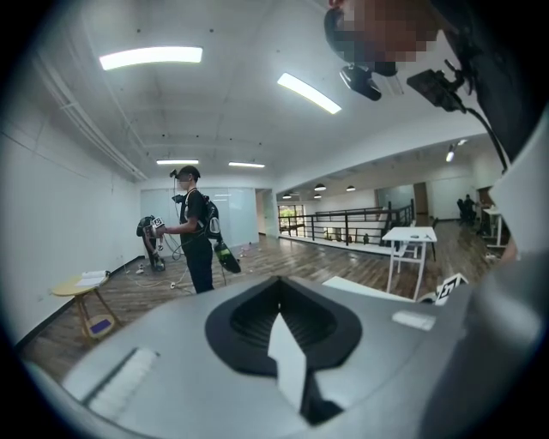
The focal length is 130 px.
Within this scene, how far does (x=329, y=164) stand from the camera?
321.1cm

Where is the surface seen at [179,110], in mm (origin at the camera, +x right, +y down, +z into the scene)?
(-2093, -2304, 1962)

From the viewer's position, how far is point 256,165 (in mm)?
3958

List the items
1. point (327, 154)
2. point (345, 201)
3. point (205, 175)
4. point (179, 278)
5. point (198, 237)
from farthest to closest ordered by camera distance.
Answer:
point (345, 201)
point (205, 175)
point (327, 154)
point (179, 278)
point (198, 237)

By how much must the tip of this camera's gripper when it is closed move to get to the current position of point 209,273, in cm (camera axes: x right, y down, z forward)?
(-62.4, 48.6, 96.5)

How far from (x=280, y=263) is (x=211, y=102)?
3.753m

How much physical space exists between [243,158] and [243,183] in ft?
3.281

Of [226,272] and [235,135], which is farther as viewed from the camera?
[235,135]

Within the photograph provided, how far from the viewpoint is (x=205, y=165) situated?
4.089 m

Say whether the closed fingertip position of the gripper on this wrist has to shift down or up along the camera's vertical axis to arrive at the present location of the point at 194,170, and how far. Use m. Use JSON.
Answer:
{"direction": "up", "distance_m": 0.529}

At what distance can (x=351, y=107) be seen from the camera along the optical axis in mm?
2303

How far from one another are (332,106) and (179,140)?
3.802 meters

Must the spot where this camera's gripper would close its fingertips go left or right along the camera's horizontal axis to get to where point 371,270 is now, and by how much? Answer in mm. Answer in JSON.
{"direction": "right", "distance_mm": 1605}

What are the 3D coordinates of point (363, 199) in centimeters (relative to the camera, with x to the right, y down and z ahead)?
(323.0, -61.8, 429.5)

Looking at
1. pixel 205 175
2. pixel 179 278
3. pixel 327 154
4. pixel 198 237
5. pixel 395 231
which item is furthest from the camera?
pixel 205 175

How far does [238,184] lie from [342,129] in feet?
12.450

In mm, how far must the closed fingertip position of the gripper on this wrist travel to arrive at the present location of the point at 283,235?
5323

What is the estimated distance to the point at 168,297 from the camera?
1.383 m

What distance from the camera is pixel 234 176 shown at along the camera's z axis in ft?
15.192

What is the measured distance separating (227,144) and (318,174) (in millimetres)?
2880

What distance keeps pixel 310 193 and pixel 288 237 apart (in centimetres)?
199.6

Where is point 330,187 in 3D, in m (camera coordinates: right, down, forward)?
(2.144, -1.130, 4.845)

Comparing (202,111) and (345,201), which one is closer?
(202,111)

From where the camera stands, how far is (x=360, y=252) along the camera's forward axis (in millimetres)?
2713

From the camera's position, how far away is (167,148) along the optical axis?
2975 millimetres

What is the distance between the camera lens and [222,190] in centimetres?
439.9

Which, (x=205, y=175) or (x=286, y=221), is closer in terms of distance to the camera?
(x=205, y=175)
